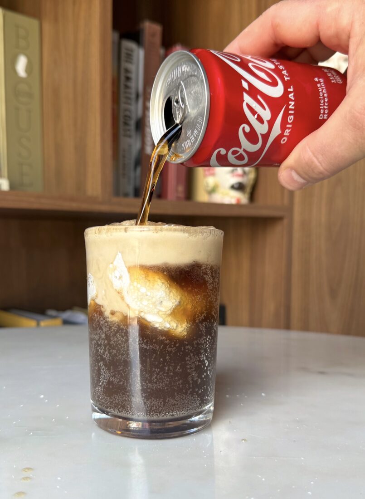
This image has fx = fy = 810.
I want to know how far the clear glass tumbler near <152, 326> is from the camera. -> 36.4 cm
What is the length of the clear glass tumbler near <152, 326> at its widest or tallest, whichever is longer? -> 9.6 cm
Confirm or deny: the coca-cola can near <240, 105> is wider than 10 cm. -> nope
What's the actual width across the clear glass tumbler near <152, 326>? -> 5.8 cm
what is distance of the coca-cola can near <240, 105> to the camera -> 39.1 cm
